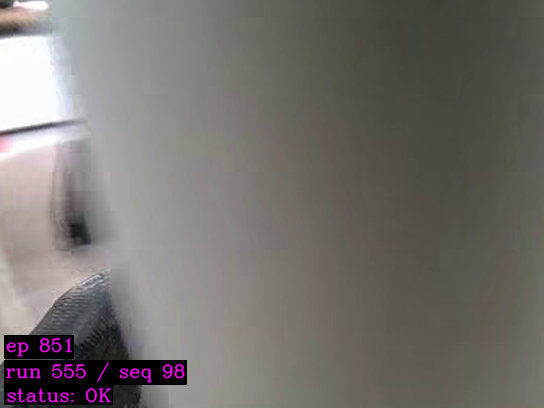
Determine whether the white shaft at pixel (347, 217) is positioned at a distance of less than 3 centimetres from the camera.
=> no
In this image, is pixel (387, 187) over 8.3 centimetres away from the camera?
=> no
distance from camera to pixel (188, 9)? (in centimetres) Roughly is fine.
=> 5
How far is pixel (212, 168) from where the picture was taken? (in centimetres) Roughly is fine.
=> 5
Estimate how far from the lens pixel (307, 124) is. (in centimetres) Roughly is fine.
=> 5
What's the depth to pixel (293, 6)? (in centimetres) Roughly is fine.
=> 5
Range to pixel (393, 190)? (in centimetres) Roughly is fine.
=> 4
